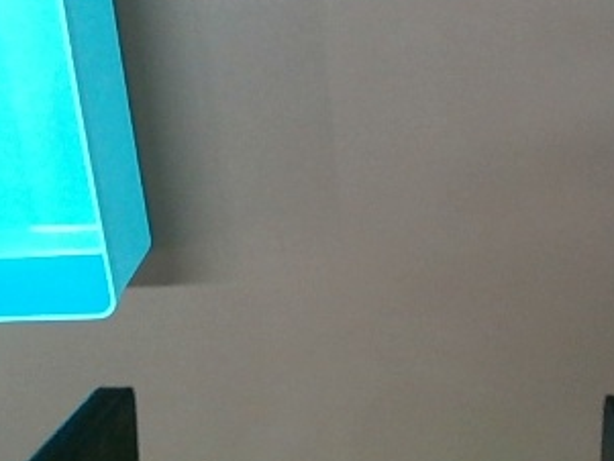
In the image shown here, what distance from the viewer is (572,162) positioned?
1.983 ft

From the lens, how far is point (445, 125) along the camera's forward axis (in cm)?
61.1

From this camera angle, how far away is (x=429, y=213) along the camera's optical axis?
64.0 centimetres

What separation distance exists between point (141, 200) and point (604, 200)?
1.237ft

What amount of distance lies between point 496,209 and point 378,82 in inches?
5.52

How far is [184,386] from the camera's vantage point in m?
0.736

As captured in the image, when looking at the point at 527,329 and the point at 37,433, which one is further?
the point at 37,433

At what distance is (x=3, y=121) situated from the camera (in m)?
0.674

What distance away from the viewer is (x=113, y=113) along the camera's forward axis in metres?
0.625

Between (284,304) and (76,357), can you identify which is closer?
(284,304)

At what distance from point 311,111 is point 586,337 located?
299 millimetres

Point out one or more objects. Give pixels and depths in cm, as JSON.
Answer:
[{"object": "turquoise bin", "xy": [127, 151], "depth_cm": 64.9}]

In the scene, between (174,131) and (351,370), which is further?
(351,370)

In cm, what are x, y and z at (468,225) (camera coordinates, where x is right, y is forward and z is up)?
(13.2, 63.8, 0.4)

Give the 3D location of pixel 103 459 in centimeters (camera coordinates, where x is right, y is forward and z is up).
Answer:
(-3.4, 14.7, -3.9)

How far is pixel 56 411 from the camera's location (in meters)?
0.767

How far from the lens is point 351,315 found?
68.5cm

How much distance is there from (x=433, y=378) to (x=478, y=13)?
1.034 ft
